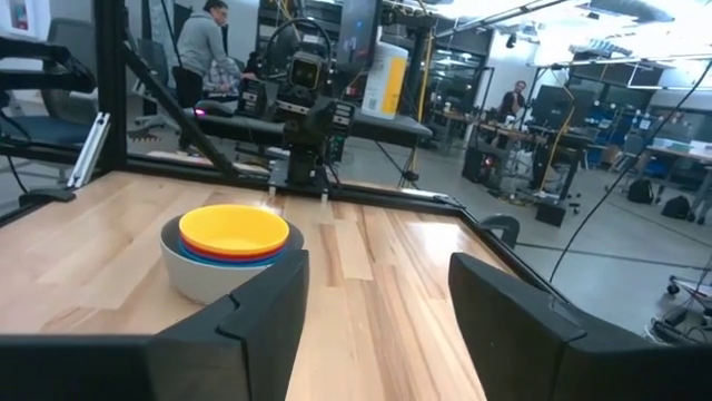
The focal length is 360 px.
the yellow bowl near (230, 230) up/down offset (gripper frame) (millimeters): down 125
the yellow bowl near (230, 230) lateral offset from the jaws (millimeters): left 157
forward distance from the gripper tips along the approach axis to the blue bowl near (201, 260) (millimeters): 214
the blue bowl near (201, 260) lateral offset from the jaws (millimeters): left 159
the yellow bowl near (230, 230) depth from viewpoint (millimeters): 429
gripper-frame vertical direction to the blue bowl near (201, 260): down
